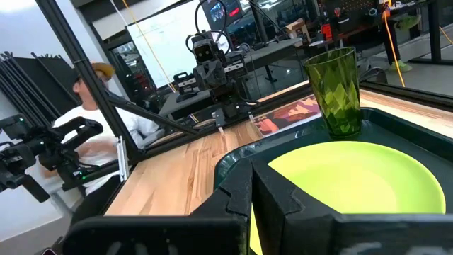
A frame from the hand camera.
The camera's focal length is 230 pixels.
1. Need the green cup's length. Reply in plain English.
Roughly 168 mm at its longest.
